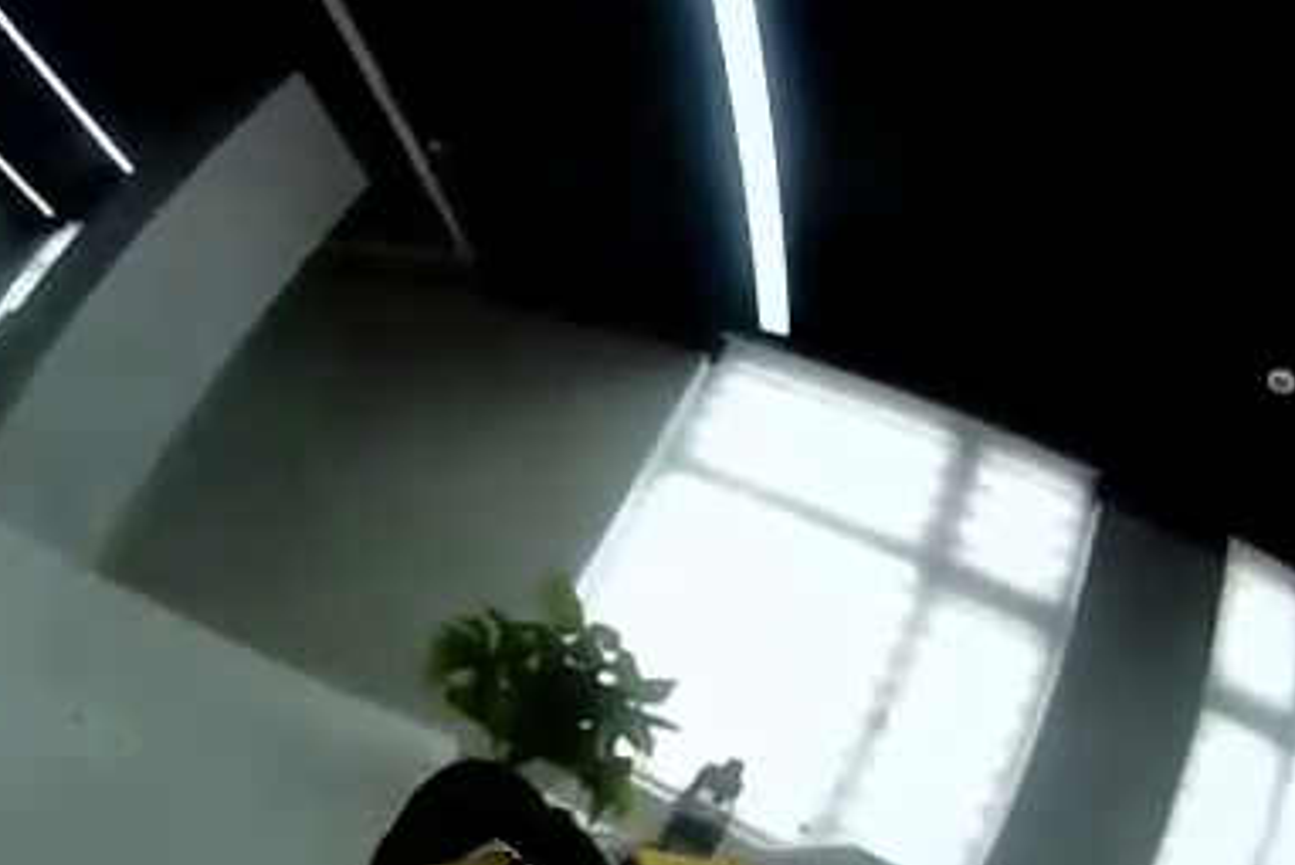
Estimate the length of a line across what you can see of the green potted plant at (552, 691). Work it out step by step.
Physical size ≈ 32.8 cm
Edges: (476, 615), (632, 771)
Size in pixels = √((632 − 476)² + (771 − 615)²) = 221 px
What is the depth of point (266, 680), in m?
1.02
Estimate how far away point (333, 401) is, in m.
3.10
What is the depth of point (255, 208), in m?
2.44
